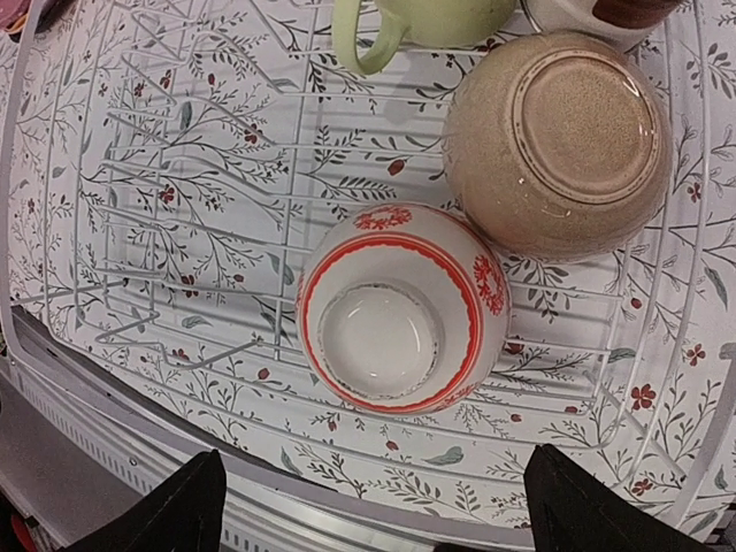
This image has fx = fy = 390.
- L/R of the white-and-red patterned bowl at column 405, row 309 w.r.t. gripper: right
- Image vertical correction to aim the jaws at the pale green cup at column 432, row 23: up
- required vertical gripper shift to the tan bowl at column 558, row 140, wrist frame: up 8 cm
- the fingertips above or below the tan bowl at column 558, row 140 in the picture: below
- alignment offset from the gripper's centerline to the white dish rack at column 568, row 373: right 12 cm, down 6 cm
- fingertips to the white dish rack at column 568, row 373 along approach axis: 10 cm
